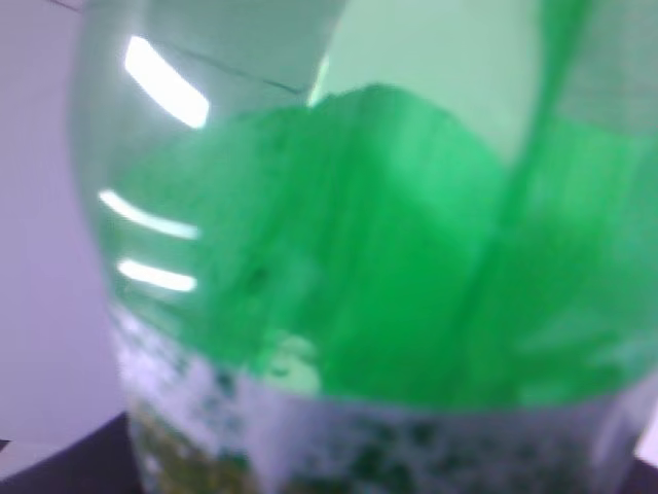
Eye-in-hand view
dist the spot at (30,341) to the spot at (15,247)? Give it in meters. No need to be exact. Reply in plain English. About 0.09 metres apart.
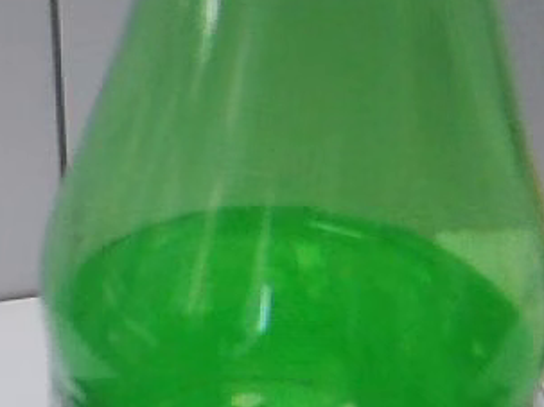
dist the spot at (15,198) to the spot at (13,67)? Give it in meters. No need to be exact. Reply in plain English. About 0.05 metres apart.
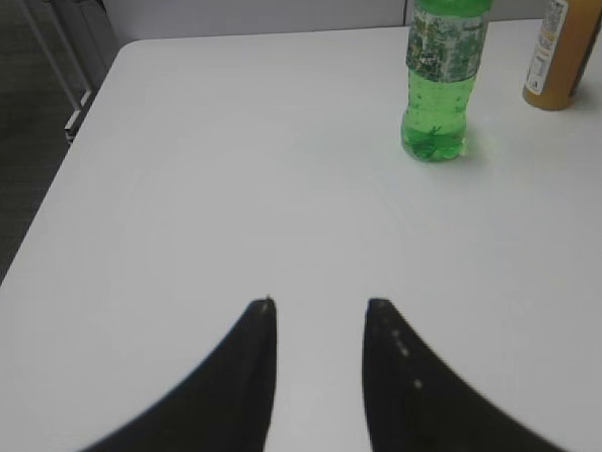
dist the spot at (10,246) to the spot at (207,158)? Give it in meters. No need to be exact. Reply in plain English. About 1.05 metres apart.
